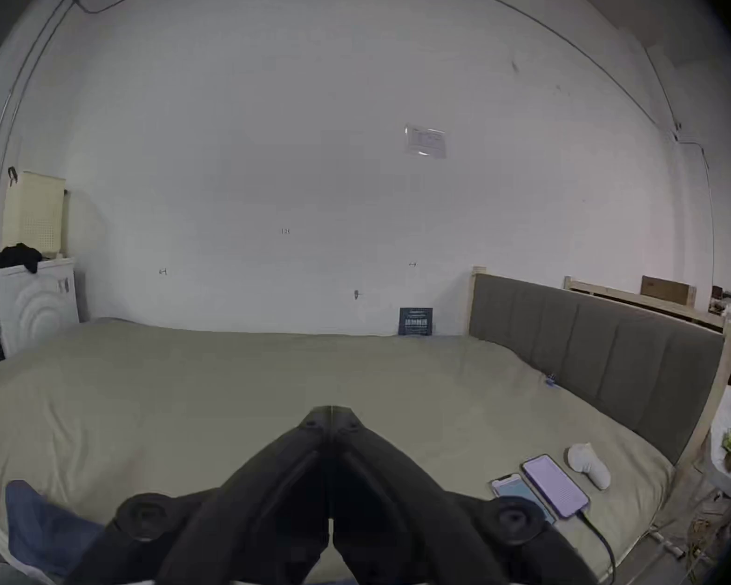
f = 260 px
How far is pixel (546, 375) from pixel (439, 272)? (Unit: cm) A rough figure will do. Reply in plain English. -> In the real scene, pixel (546, 375) and pixel (439, 272) are separated by 73 centimetres, point to point.
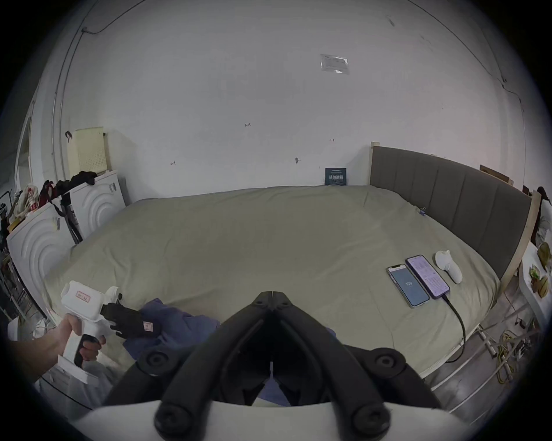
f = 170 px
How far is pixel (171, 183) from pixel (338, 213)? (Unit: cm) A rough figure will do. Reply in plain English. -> In the real scene, pixel (171, 183) and pixel (338, 213) are separated by 128 centimetres, point to point.
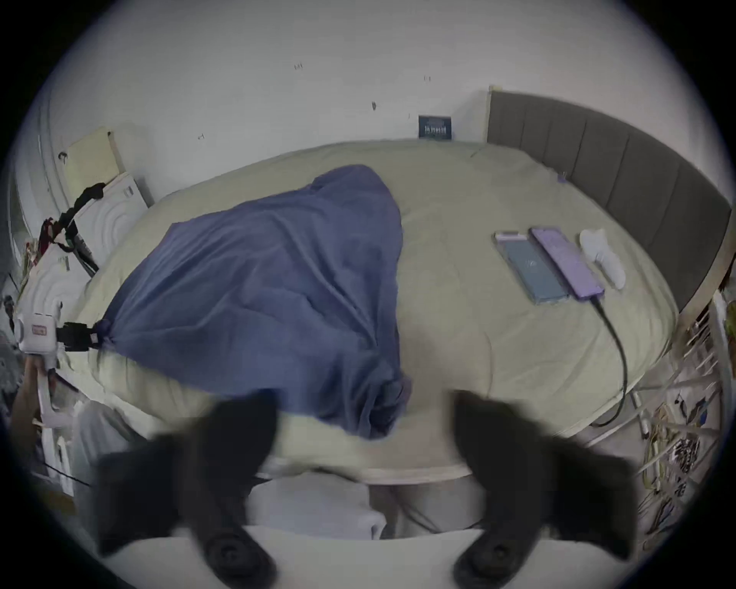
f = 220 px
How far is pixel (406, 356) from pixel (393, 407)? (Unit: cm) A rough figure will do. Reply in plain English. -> In the real scene, pixel (406, 356) and pixel (393, 407) are separated by 5 centimetres, point to point.
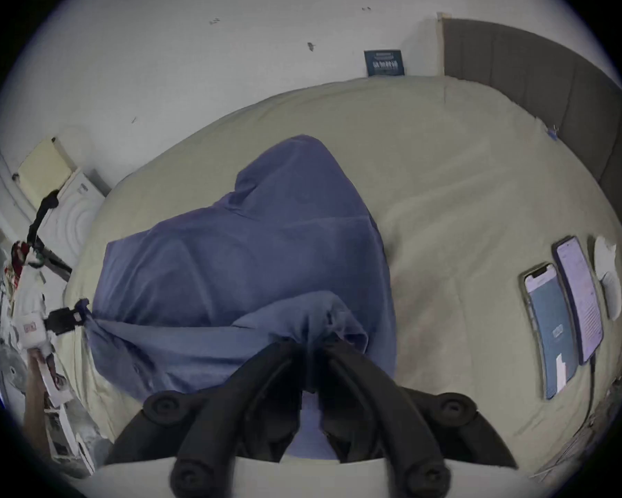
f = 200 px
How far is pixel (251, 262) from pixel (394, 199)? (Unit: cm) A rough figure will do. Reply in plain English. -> In the real scene, pixel (251, 262) and pixel (394, 199) are separated by 17 centimetres, point to point.
